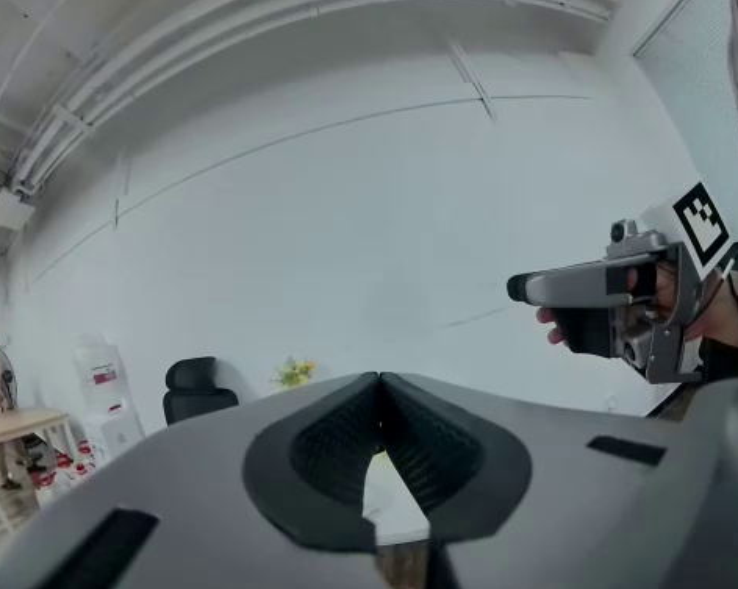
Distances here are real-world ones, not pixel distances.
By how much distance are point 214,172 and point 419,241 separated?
3.705 ft

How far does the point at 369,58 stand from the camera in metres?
0.956

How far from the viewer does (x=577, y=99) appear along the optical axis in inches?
33.09

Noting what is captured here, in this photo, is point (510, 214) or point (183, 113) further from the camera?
point (183, 113)

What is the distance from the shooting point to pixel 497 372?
36.08 inches

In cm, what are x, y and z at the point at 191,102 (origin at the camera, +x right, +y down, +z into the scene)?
(-124.1, -123.9, 106.0)

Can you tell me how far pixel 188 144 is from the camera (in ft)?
3.457

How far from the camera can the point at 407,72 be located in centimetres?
94.0

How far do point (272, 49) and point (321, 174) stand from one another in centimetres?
114.6

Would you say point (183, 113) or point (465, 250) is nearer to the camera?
point (465, 250)

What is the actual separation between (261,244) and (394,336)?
713 mm

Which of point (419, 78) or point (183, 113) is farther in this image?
point (183, 113)

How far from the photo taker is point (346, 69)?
968 mm

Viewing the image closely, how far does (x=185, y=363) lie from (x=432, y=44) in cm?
224.5

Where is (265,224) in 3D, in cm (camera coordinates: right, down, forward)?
(-48.4, -31.3, 100.9)

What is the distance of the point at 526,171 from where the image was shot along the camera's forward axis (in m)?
0.892

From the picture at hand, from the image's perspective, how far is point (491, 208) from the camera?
0.913 meters

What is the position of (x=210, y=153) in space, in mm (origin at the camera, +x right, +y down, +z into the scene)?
(-906, -751, 1037)

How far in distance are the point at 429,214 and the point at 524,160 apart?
1.934ft

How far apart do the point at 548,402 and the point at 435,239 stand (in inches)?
36.10

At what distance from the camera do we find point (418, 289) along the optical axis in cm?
94.8
